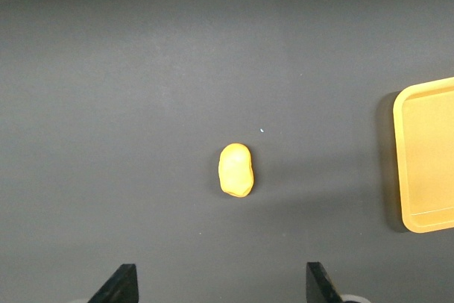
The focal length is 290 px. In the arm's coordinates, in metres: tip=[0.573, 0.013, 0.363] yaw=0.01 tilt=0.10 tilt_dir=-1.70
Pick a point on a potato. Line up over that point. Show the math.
Potato: at (236, 171)
Going straight down, the gripper lands at: (237, 174)
Gap right in the image ≈ -0.001 m
Gap up in the image ≈ 0.005 m
Image right, in the arm's axes = (cos(yaw), sin(yaw)) = (cos(0.01), sin(0.01)) = (1.000, 0.010)
Image up, in the arm's axes = (-sin(yaw), cos(yaw)) = (-0.010, 1.000)
Move = gap right × image right + gap up × image up = -0.001 × (1.000, 0.010) + 0.005 × (-0.010, 1.000) = (-0.001, 0.005) m
New position = tip + move = (0.573, 0.013) + (-0.001, 0.005) = (0.572, 0.018) m
Distance to move = √((-0.001)² + 0.005²) = 0.005 m
Lined up already (within 0.02 m)? 0.005 < 0.02, so yes
